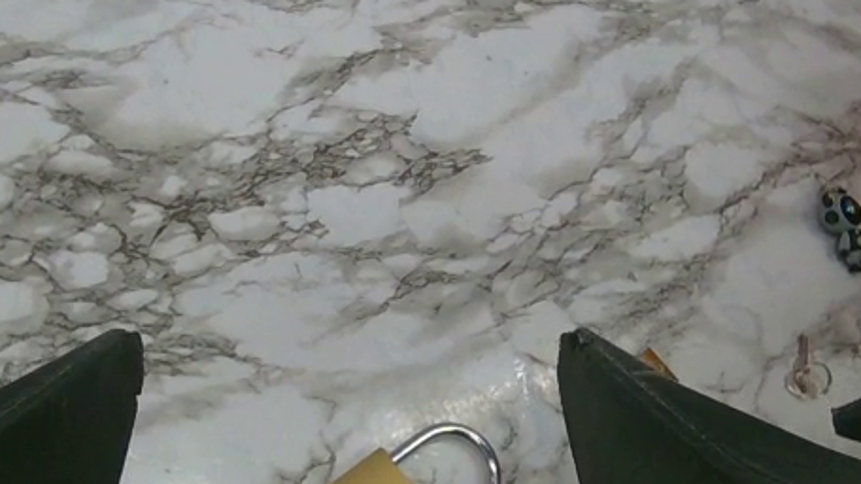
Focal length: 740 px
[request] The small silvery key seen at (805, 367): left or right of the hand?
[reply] right
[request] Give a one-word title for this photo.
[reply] Unfastened
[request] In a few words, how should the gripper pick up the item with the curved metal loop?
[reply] Grip its solid body firmly
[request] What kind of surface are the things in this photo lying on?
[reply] They are on a white surface with a grey and brown marble pattern.
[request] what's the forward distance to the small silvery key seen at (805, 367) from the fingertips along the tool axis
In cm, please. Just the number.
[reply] 16.3
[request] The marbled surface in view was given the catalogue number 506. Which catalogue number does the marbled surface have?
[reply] Number 506
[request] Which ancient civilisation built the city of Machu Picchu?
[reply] The Inca
